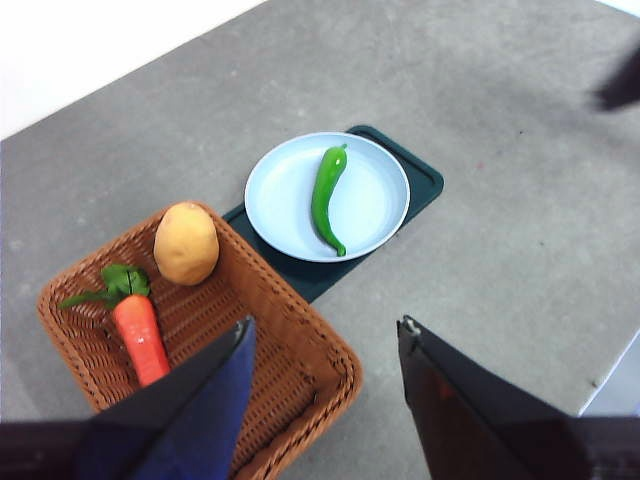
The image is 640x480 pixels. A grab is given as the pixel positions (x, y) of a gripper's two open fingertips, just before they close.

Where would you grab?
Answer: [[304, 201], [343, 198]]

